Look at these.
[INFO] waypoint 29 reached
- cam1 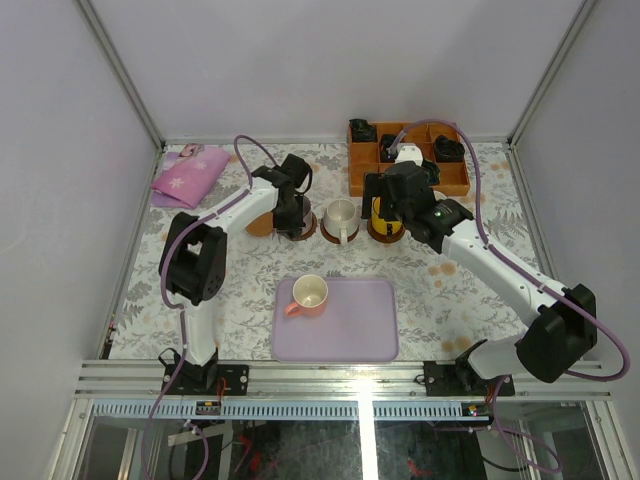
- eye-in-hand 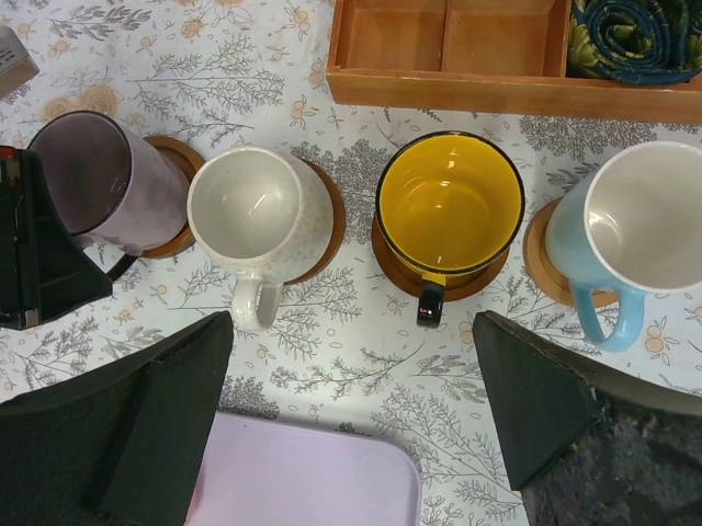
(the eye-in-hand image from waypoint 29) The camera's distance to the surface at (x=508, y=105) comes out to 339 mm.
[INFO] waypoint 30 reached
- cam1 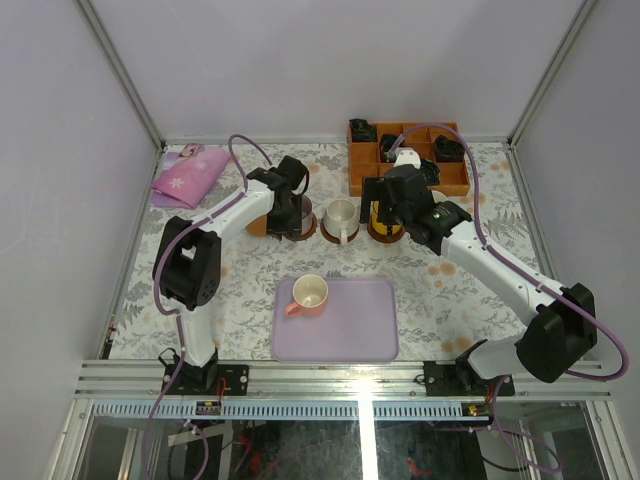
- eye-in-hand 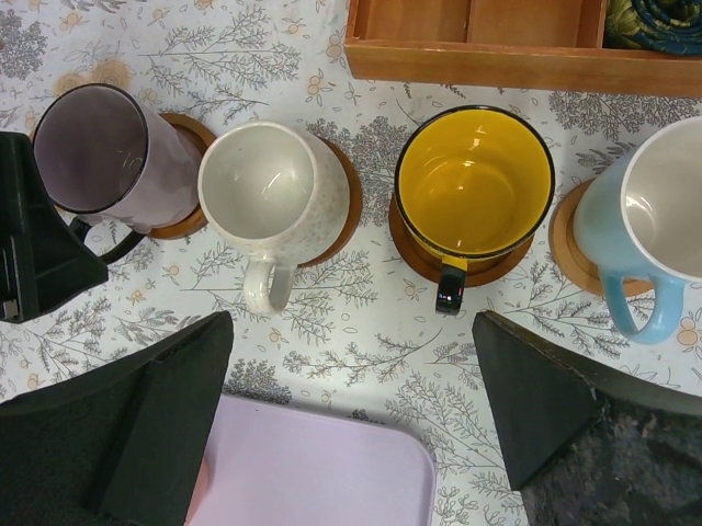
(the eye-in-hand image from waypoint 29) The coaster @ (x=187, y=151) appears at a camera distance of 373 mm.
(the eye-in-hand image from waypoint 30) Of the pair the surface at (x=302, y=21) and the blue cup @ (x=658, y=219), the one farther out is the surface at (x=302, y=21).
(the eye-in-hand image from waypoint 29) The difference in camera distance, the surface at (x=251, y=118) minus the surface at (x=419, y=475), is 59 mm.
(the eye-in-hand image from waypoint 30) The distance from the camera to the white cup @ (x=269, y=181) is 336 mm.
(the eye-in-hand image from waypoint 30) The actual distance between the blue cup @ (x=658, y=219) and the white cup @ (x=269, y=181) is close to 284 mm.
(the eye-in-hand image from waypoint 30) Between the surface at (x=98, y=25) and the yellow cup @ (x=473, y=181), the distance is 375 mm.
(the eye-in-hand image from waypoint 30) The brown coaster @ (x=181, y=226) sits 359 mm from the camera.
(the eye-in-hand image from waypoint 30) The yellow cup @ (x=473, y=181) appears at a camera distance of 323 mm.
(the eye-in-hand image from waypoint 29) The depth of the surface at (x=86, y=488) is 70 mm.
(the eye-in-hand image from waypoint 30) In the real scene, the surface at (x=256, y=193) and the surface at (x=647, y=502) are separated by 303 mm, point to point.
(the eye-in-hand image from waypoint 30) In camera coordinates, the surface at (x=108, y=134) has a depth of 324 mm.
